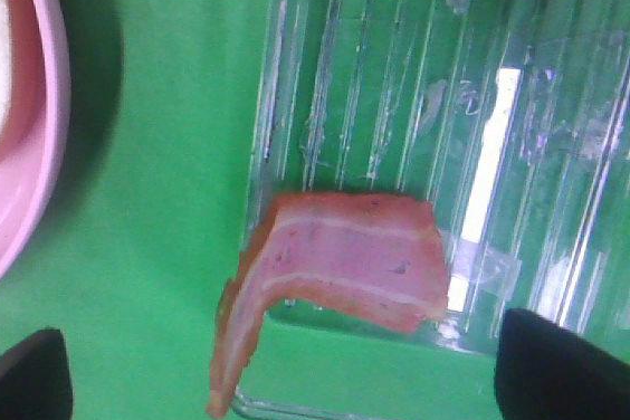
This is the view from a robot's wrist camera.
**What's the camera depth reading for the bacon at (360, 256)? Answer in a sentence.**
It's 0.200 m away.

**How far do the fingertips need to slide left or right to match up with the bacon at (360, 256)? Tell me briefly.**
Close to 0.033 m right.

